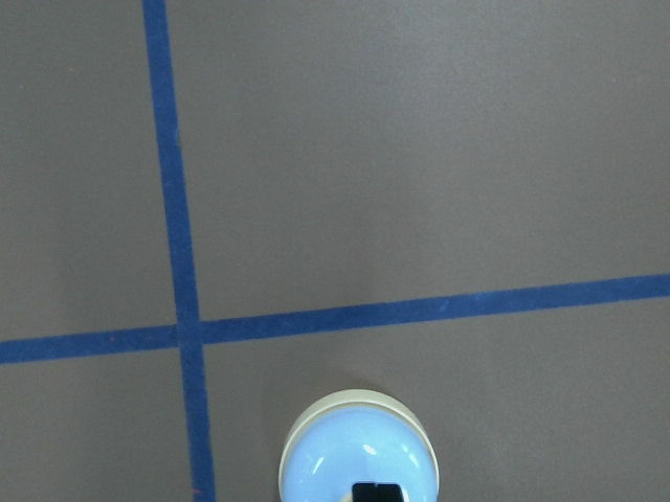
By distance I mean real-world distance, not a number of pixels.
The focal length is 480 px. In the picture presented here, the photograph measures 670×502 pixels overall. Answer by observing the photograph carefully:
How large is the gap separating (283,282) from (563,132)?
5.37 inches

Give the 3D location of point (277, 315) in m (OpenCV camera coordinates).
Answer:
(-0.025, 0.028, 0.208)

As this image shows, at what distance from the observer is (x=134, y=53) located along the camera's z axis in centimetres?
20.8

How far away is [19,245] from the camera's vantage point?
209mm

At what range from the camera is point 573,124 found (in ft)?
0.677

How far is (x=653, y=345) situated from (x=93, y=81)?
26.7cm

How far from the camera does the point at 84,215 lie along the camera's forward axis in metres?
0.209

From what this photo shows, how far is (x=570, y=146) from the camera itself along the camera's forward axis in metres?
0.206

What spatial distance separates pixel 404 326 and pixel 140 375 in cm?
11.5

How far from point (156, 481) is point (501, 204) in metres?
0.190

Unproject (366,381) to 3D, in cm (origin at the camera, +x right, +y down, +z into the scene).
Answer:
(1.4, 5.7, 20.8)

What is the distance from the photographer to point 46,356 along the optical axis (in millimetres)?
209

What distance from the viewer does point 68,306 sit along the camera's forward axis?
0.208m

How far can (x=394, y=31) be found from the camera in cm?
20.7

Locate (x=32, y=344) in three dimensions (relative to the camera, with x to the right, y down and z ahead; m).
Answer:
(-0.131, 0.041, 0.209)

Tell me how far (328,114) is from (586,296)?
135mm

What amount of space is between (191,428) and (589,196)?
198mm

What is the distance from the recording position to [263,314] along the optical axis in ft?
0.681
